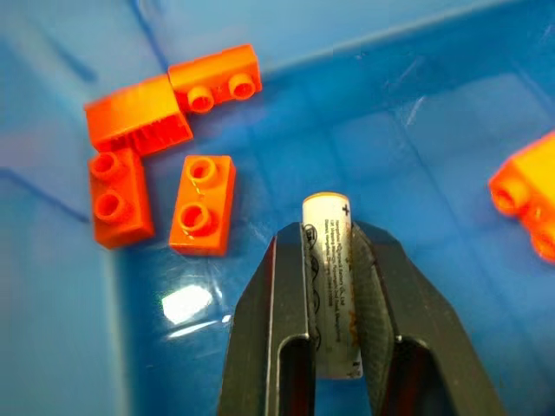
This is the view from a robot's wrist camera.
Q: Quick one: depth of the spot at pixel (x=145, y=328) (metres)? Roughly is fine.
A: About 0.11m
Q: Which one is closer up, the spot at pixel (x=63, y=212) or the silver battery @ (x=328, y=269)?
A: The silver battery @ (x=328, y=269)
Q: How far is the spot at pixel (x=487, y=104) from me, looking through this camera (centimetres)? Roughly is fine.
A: About 13cm
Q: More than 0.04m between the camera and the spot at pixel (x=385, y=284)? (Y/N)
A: Y
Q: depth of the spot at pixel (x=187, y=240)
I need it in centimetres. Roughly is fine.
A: About 11cm
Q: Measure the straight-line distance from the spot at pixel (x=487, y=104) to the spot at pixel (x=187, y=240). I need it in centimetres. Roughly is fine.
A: About 13cm
